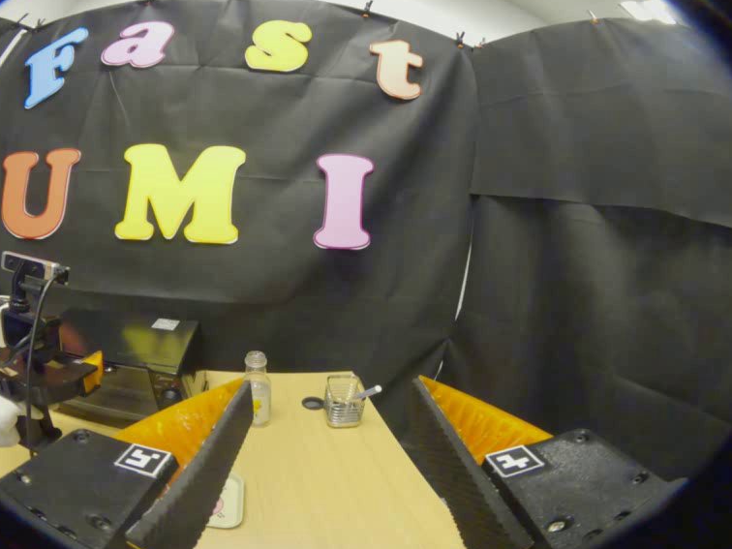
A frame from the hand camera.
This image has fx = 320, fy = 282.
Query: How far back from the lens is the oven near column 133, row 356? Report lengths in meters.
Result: Roughly 0.390 m from the viewpoint.
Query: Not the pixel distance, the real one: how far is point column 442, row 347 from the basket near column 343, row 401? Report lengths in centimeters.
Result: It's about 59.4 cm.
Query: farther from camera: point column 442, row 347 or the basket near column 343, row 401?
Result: Point column 442, row 347 is deeper.
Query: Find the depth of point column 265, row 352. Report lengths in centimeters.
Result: Roughly 85.5 cm.
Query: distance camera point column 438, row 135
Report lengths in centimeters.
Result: I'd estimate 94.8 cm.
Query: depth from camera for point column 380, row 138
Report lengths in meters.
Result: Approximately 0.868 m.
